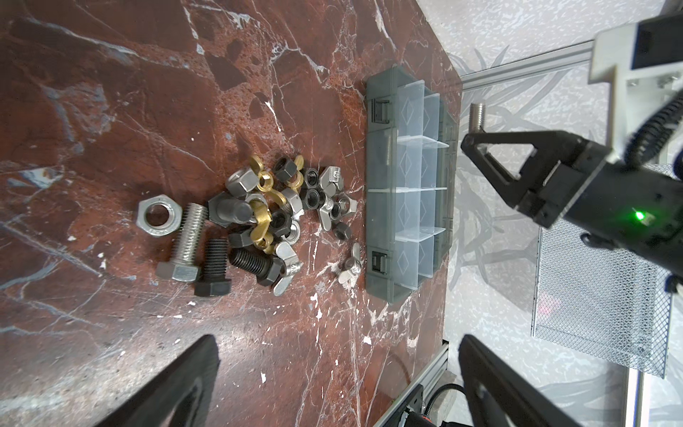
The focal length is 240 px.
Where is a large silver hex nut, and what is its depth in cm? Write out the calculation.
Location: (162, 200)
Edges: (156, 236), (162, 194)
Span in the image = √((162 − 156)² + (236 − 194)²) = 42 px
Actual span ≈ 2.6 cm
Depth = focal length × actual span ÷ span in the image = 240 × 2.6 ÷ 42 = 14.9 cm
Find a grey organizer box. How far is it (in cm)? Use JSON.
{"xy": [411, 148], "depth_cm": 36.1}
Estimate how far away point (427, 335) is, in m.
0.585
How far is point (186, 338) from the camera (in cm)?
18.2
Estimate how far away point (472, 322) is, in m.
0.685
